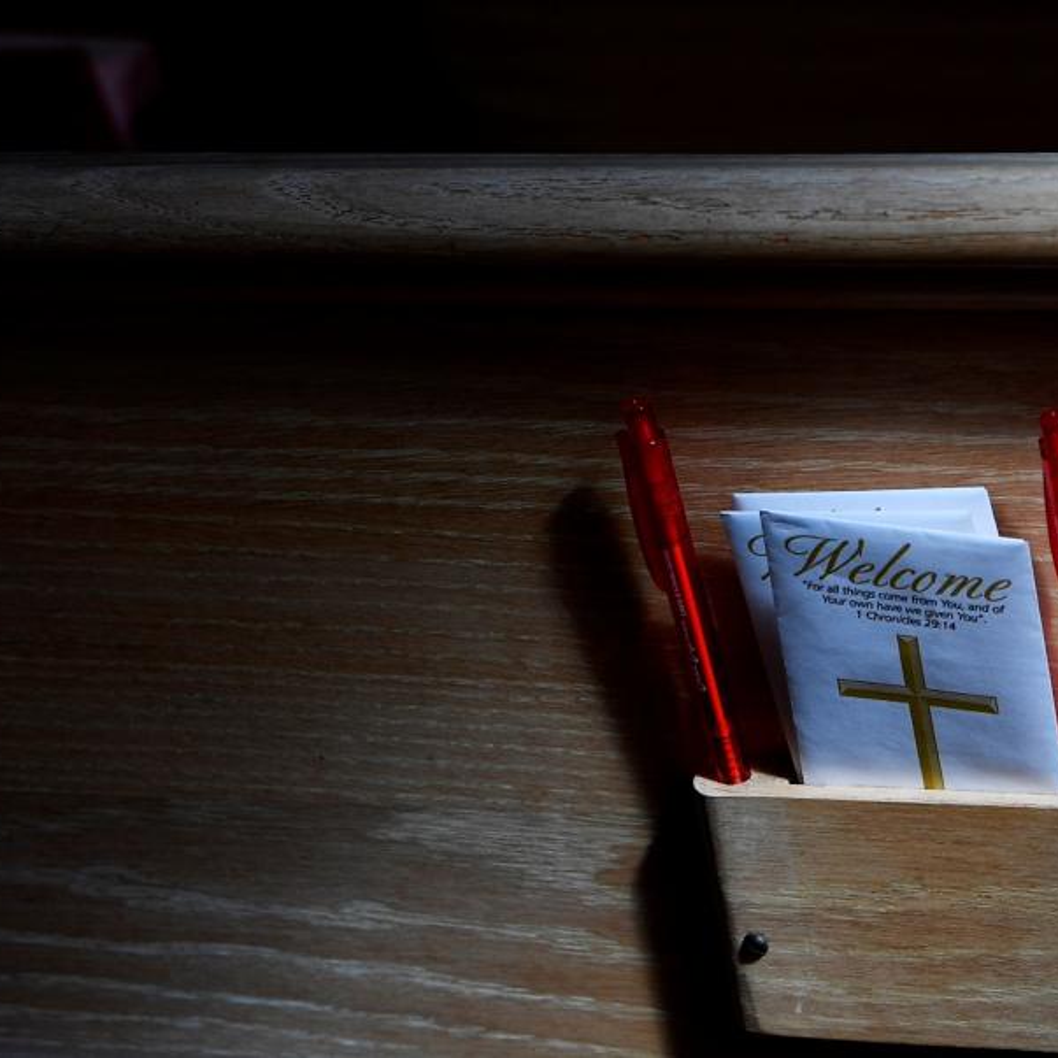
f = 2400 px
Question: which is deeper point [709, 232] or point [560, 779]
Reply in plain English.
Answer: Between point [709, 232] and point [560, 779], the one lying at greater depth is point [560, 779].

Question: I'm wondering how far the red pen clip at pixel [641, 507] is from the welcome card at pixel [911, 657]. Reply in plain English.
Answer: The segment joining the welcome card at pixel [911, 657] and the red pen clip at pixel [641, 507] has a length of 3.4in.

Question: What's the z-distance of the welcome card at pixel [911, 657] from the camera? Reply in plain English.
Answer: The distance between the camera and the welcome card at pixel [911, 657] comes out to 26.3in.

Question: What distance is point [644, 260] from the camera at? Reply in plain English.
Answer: Looking through the camera, point [644, 260] is about 25.4in away.

